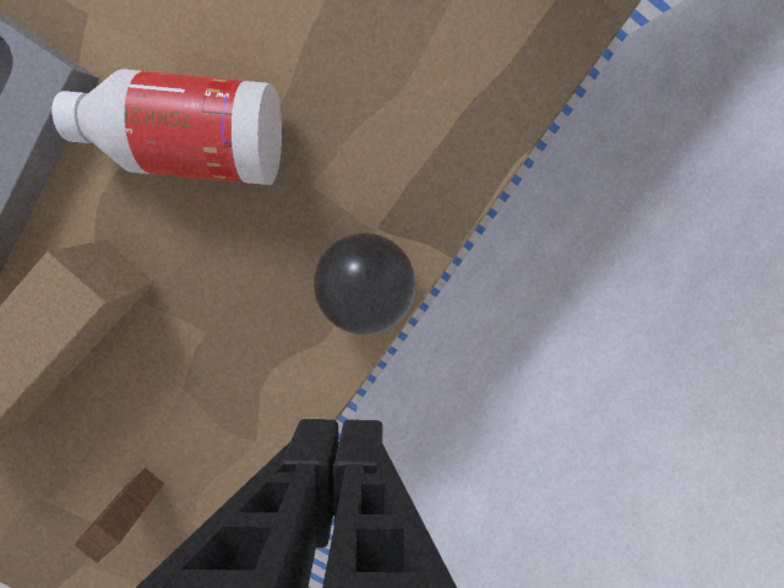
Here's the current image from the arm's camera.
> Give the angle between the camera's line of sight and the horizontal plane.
76°
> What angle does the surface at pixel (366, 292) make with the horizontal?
7°
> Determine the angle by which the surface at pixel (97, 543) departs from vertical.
90°
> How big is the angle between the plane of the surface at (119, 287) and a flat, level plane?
90°
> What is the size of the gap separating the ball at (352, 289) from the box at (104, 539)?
21.3 cm
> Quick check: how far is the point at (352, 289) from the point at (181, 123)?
13.6 cm
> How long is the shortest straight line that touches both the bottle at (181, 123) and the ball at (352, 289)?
5.5 cm
